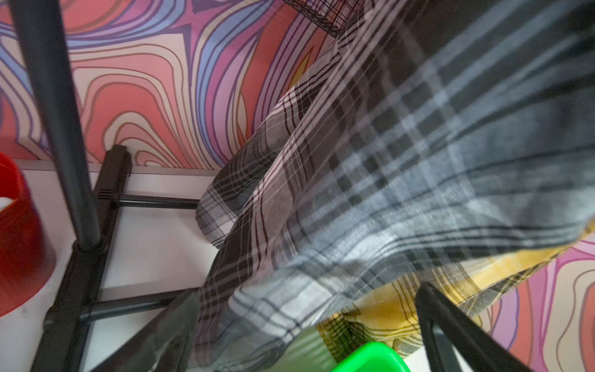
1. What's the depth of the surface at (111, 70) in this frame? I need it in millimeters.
324 millimeters
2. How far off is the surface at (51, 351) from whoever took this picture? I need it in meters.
0.210 meters
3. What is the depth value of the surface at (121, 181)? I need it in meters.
0.363 meters
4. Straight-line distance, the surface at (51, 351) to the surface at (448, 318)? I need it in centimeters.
35.2 centimeters
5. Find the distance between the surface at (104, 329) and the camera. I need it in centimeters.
25.9 centimeters
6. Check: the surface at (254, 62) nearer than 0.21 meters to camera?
no
